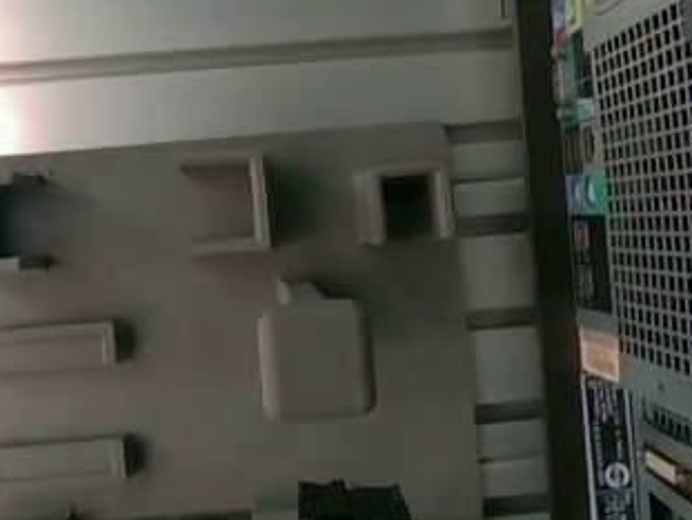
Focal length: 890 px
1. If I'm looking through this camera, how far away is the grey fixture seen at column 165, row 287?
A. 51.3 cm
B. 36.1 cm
B.
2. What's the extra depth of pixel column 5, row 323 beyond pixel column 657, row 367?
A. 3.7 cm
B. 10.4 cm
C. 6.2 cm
C.
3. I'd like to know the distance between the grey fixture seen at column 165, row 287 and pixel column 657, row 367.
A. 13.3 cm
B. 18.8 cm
B.
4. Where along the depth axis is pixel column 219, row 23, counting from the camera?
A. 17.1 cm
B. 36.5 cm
B.
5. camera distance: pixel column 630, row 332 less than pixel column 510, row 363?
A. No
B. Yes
B.
